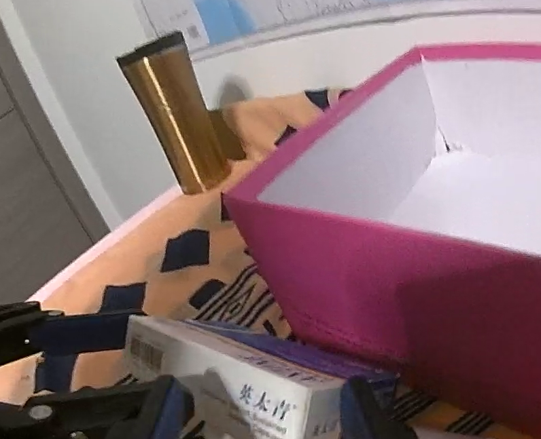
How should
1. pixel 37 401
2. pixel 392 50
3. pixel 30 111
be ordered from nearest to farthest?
pixel 37 401
pixel 392 50
pixel 30 111

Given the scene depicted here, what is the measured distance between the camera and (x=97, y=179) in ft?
4.45

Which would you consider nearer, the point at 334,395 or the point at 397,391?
the point at 334,395

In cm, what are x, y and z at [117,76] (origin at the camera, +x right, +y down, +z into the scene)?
(-33.8, -33.4, 86.9)

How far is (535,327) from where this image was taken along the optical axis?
112mm

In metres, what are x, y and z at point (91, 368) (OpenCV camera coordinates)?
(-0.138, 0.110, 0.285)

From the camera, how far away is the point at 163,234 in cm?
44.5

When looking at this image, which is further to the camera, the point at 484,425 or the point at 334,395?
the point at 484,425

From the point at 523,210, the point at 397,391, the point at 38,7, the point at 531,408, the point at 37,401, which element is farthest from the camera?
the point at 38,7

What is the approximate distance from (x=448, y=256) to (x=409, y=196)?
21.6 cm

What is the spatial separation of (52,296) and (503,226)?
43.4cm

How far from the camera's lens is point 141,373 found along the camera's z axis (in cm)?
16.2

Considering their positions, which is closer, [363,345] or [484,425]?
[484,425]

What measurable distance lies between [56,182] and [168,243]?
1082mm

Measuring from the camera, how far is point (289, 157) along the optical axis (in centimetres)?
23.5

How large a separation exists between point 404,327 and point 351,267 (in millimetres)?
34

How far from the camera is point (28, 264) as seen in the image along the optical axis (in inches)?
49.21

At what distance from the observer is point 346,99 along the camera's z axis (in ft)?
0.88

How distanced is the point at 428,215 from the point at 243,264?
0.15m

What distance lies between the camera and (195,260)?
0.37 meters

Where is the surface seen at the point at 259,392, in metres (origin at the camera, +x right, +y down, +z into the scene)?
(-0.003, 0.050, 0.115)

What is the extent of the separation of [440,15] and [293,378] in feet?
1.23

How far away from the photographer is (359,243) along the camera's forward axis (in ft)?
0.49
